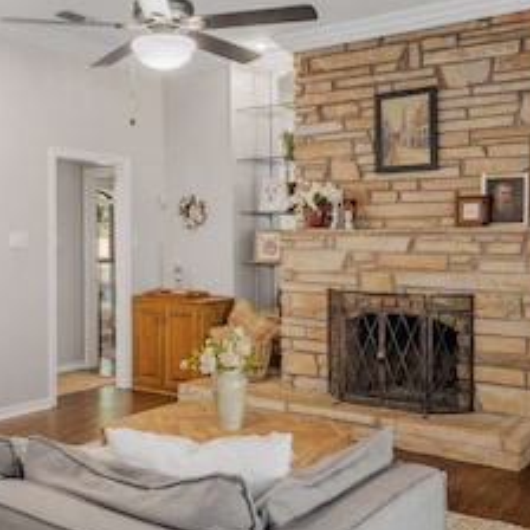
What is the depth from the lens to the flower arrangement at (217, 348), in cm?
398.2
